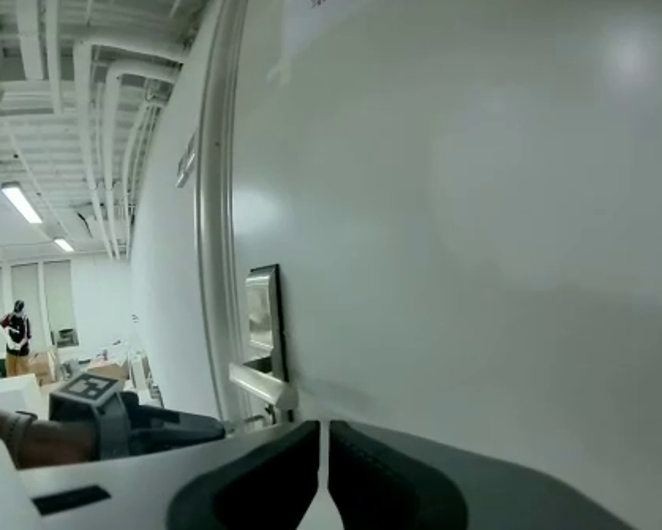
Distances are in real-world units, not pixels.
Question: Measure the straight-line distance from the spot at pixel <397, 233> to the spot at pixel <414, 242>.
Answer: 1.6 centimetres

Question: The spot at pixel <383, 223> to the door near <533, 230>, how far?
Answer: 10.3 centimetres

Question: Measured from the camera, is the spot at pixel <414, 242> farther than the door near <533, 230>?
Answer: yes

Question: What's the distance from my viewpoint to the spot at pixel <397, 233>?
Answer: 17.7 centimetres

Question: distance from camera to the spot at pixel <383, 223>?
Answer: 18.6 centimetres

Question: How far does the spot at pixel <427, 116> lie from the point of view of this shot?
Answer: 15.8 centimetres

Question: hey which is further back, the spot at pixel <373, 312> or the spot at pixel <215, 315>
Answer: the spot at pixel <215, 315>

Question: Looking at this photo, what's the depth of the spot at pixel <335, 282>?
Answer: 22.2 centimetres

